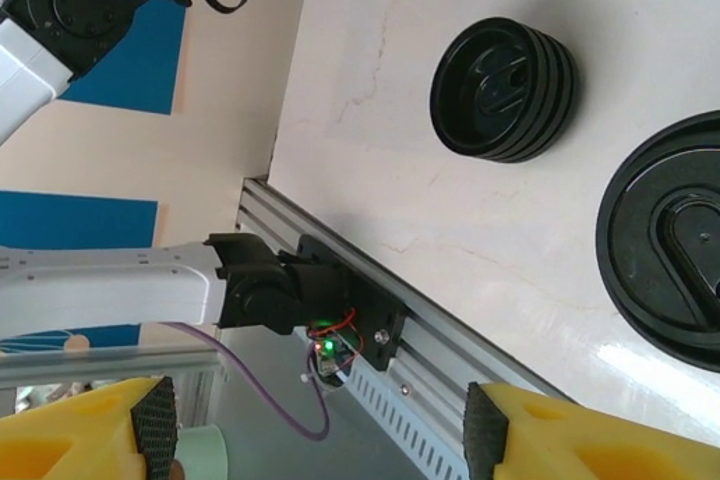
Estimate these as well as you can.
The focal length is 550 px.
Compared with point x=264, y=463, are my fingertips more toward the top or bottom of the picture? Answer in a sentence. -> The fingertips are closer to the top edge than point x=264, y=463.
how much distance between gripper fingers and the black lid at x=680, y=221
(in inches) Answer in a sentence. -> The black lid at x=680, y=221 lies roughly 6.2 inches from the fingertips.
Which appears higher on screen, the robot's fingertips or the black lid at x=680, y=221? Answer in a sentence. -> The black lid at x=680, y=221 is higher in the picture.
